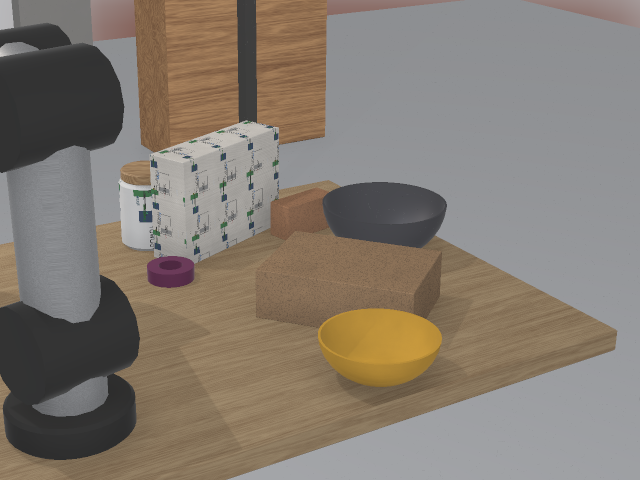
Depth check: is the bowl located at (x=379, y=345) in front of the surface at (x=153, y=211) from the camera's point of view? Write 1 for yes and 0 for no.
=> 1
Which object lies further away from the lens, the surface at (x=114, y=213) or the box located at (x=214, y=190)?
=> The surface at (x=114, y=213).
The box located at (x=214, y=190) is how far from the bowl located at (x=379, y=345) in feet?
=> 1.2ft.
